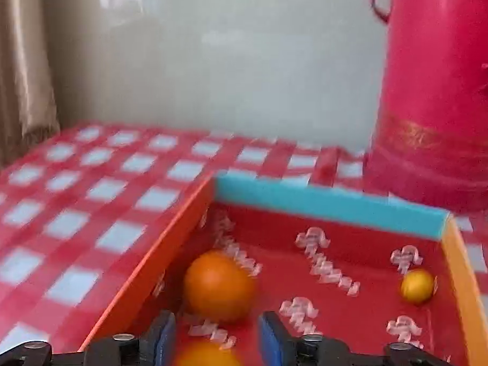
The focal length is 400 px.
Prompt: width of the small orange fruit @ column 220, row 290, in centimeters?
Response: 4.1 centimeters

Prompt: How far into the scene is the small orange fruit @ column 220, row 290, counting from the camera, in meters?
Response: 0.213 meters

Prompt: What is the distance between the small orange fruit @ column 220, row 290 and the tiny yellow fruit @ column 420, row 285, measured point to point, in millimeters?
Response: 131 millimeters

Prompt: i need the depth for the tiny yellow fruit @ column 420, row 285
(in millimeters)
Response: 232 millimeters

